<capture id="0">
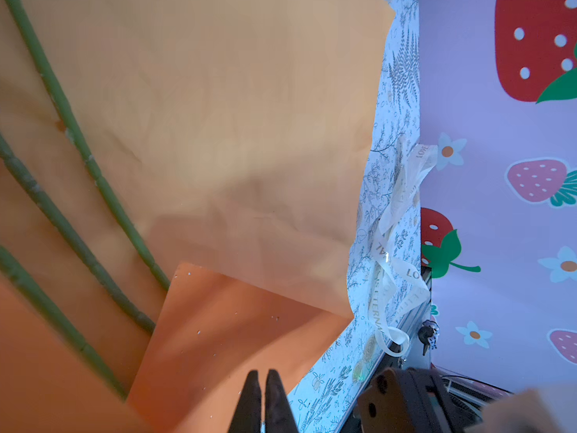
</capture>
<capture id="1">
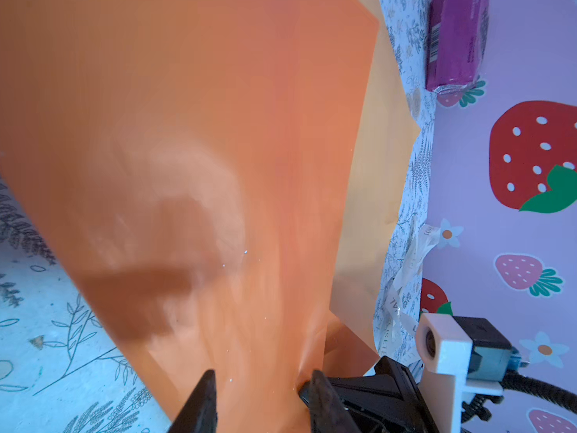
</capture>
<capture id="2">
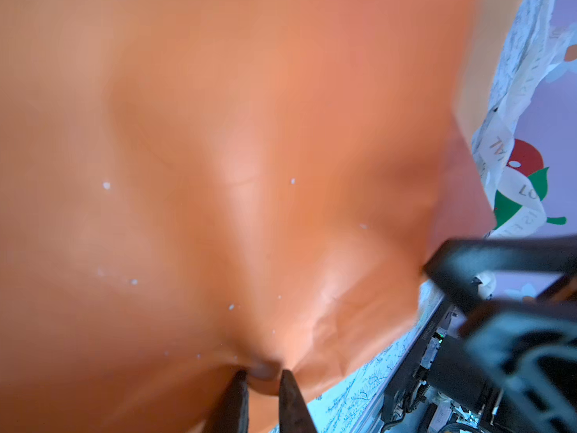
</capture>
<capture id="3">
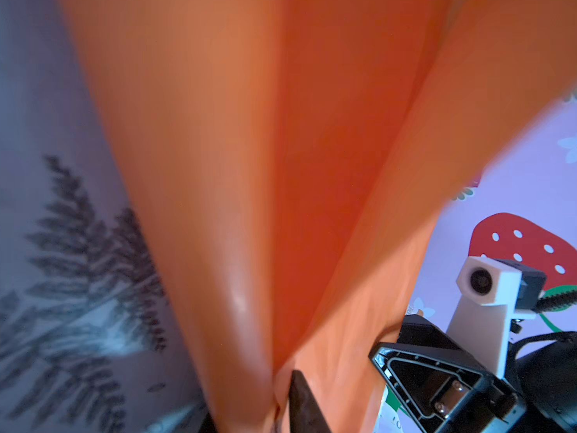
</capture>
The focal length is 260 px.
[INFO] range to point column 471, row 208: 58.8 cm.
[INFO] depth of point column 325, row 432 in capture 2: 17.8 cm.
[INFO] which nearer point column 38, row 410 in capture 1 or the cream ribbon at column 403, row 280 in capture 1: Point column 38, row 410 in capture 1.
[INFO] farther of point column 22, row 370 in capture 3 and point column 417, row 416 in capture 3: Point column 417, row 416 in capture 3.
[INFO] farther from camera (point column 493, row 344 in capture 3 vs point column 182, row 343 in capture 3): Point column 493, row 344 in capture 3.
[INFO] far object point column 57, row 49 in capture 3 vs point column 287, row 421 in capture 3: Point column 287, row 421 in capture 3.
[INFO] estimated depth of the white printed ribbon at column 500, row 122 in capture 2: 27.8 cm.
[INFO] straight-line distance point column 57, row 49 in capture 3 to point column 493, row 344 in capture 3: 29.6 cm.
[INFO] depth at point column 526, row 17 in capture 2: 26.6 cm.
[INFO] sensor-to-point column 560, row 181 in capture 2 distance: 45.3 cm.
